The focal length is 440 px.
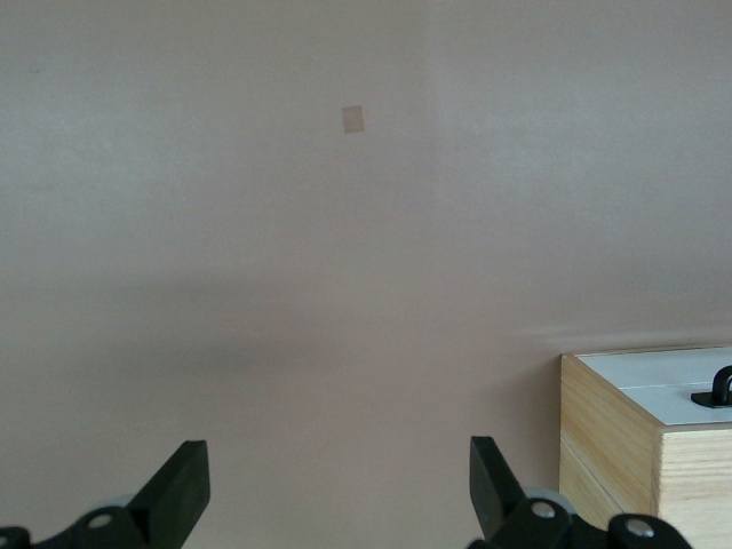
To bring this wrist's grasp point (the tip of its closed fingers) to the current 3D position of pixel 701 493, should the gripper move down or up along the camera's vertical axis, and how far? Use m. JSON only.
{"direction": "down", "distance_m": 0.119}

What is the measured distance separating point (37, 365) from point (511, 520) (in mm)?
677

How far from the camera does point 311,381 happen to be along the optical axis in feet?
1.909

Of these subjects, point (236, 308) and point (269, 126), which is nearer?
point (269, 126)

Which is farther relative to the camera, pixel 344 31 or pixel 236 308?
pixel 236 308

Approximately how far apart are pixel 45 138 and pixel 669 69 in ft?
2.444

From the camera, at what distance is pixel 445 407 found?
58.7 cm

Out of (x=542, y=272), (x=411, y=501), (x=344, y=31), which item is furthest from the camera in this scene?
(x=411, y=501)

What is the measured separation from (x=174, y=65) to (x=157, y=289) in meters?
0.271

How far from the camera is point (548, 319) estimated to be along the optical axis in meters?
0.564

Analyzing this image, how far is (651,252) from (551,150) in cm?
18.1

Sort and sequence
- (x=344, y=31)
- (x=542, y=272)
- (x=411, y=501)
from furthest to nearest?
(x=411, y=501) → (x=542, y=272) → (x=344, y=31)

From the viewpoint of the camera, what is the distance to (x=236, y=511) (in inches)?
24.29

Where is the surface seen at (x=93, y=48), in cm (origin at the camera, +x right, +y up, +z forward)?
(-32.2, 26.9, 51.2)

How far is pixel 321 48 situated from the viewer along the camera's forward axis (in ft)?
1.675

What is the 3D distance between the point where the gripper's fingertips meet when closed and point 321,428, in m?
0.454

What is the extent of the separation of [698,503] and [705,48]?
0.488m

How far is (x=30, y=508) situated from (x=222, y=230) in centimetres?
48.7

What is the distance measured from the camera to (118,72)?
1.694ft

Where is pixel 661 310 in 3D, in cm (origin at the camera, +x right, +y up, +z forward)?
(37.3, -4.0, 56.1)

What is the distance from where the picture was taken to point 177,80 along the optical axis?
1.698 feet

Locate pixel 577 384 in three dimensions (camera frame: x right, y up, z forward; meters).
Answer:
(0.246, -0.125, 0.523)

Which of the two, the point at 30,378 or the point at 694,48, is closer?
the point at 694,48

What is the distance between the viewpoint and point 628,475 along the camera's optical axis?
0.407 metres

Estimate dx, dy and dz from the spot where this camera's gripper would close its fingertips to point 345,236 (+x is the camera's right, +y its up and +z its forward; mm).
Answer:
(-19, 116, 384)

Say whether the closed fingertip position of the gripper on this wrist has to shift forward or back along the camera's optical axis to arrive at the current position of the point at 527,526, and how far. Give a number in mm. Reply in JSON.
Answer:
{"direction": "back", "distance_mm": 66}

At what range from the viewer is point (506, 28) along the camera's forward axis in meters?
0.505
